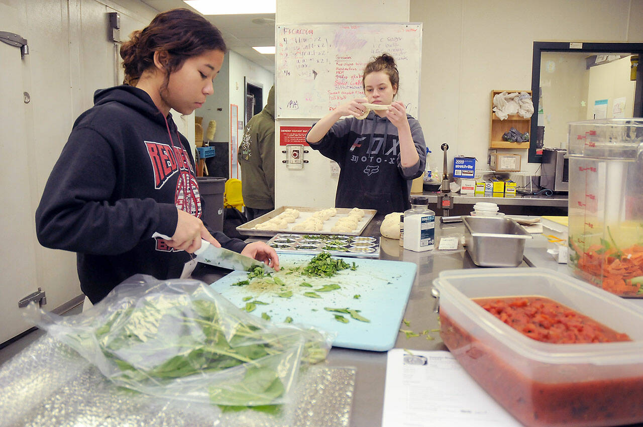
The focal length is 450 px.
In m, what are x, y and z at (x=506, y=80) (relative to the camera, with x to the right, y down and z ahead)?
(1.92, -1.38, 4.70)

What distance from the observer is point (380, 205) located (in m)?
2.88

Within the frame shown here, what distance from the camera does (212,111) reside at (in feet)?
27.6

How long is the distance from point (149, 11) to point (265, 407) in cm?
600

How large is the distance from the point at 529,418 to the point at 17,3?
417 centimetres

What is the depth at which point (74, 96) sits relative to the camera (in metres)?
4.12

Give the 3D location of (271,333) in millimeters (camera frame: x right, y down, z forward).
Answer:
(-98, 234, 881)

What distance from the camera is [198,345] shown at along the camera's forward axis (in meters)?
0.79

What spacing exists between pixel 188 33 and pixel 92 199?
1.98ft

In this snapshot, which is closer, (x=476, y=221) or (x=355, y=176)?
(x=476, y=221)

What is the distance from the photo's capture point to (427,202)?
200 cm

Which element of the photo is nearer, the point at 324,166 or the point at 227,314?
the point at 227,314

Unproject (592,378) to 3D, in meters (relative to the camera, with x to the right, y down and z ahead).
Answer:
(0.41, 0.25, 0.68)

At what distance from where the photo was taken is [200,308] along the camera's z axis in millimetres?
873

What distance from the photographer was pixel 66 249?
116cm

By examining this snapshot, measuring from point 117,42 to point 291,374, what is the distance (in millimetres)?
4960

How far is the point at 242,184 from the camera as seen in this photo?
15.3 feet

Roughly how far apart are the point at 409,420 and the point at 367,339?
0.28 meters

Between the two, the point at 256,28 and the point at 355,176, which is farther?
the point at 256,28

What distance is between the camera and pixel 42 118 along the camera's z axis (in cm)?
366

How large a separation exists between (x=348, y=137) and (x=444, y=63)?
7.78 ft

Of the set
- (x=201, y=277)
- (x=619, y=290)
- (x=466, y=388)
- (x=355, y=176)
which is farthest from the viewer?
(x=355, y=176)

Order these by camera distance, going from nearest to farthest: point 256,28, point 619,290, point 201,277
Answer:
point 619,290
point 201,277
point 256,28
